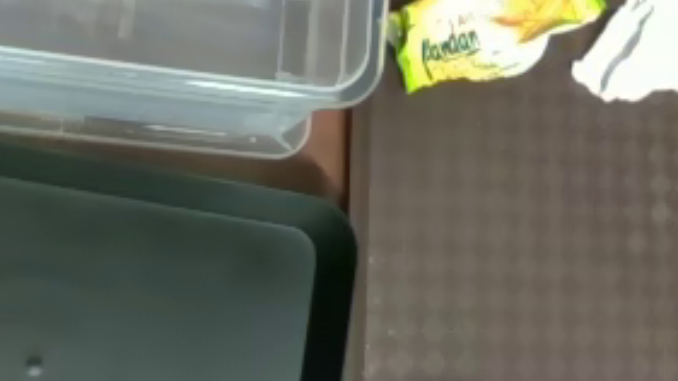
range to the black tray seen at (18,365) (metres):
0.351
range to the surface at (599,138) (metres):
0.455
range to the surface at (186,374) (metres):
0.370
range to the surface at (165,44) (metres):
0.394
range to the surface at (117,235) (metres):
0.372
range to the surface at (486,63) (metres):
0.437
